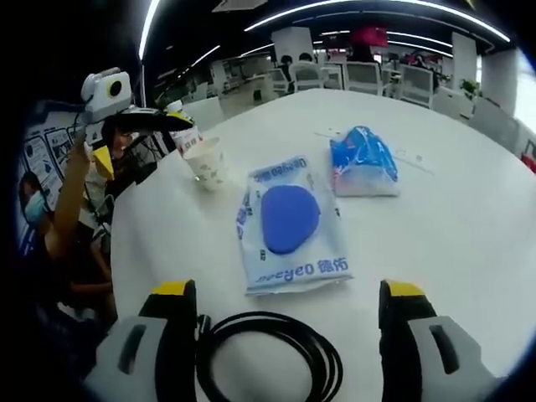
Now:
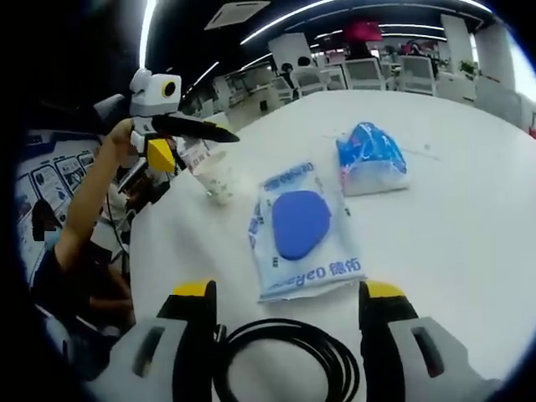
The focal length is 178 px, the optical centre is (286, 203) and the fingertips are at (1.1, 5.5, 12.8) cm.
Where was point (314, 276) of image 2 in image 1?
[303, 272]
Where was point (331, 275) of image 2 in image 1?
[319, 273]
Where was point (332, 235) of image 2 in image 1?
[320, 233]
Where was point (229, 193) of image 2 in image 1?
[219, 180]
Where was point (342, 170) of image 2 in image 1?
[335, 170]
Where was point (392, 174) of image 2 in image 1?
[383, 180]
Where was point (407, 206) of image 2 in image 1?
[394, 213]
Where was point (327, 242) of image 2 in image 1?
[316, 239]
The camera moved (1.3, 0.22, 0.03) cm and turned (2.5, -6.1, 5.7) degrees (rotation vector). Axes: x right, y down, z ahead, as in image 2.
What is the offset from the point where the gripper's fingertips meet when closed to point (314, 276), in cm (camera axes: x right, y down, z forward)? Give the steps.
Match in image 1: (303, 272)
Lens distortion: small
Without the rotation = (303, 272) rotated by (-2.5, 6.1, -5.7) degrees = (330, 279)
Parallax in x = 330 - 314 = 16 px
Pixels from centre = 330 - 286 = 44 px
Depth = (focal length × move right - pixels from centre × move ahead) / parallax = (178 × 1.3 - 44 × 0.03) / 16 = (231.4 - 1.32) / 16 = 230.08 / 16 = 14.4 cm
Right of the camera ≈ 2.4 cm
Down from the camera ≈ 6.3 cm
Offset = (right, down, depth) - fingertips = (2.4, 6.3, 14.4) - (1.1, 5.5, 12.8) = (1.3, 0.8, 1.6) cm
Is that point where the fingertips would close? no
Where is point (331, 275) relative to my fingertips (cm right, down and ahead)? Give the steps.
Match in image 1: (319, 273)
Lens distortion: small
Without the rotation = (319, 273) rotated by (-2.5, 6.1, -5.7) degrees = (347, 279)
Parallax in x = 347 - 331 = 16 px
Pixels from centre = 347 - 286 = 61 px
Depth = (focal length × move right - pixels from centre × move ahead) / parallax = (178 × 1.3 - 61 × 0.03) / 16 = (231.4 - 1.83) / 16 = 229.57 / 16 = 14.3 cm
Right of the camera ≈ 3.9 cm
Down from the camera ≈ 6.3 cm
Offset = (right, down, depth) - fingertips = (3.9, 6.3, 14.3) - (1.1, 5.5, 12.8) = (2.8, 0.8, 1.5) cm
Is that point where the fingertips would close? no
